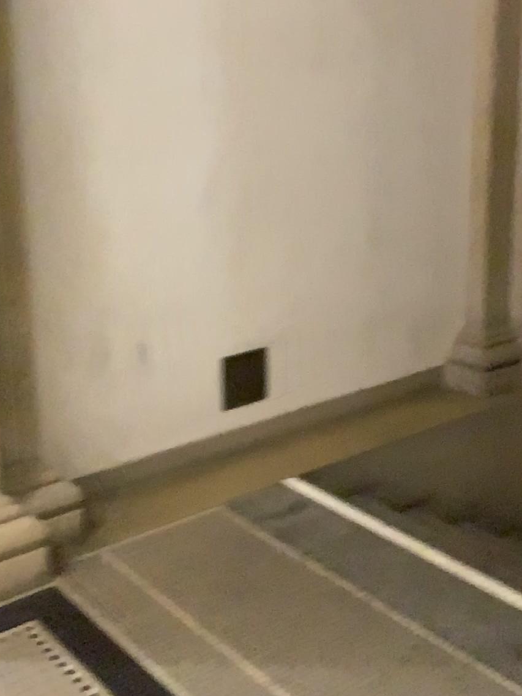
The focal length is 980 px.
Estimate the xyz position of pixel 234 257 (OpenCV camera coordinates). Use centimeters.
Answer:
(-10, -33, 355)

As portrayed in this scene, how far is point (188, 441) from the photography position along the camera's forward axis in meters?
3.63

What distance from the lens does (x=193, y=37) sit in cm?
323

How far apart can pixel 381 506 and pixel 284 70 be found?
1672mm

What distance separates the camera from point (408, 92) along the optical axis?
3.90m

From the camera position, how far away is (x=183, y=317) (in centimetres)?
348

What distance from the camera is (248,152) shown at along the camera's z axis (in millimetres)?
3479

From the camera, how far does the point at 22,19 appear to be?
9.36 feet

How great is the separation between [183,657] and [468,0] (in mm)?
2827

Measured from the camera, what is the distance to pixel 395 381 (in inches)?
167

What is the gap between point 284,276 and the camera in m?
3.72

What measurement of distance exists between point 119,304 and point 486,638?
1554 mm

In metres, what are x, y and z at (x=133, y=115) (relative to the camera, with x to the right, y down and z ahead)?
(-0.42, -0.75, 3.16)

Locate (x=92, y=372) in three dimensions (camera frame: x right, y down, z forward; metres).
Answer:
(-0.56, 0.08, 3.30)

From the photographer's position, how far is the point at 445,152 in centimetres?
411

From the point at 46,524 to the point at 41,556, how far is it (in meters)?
0.13
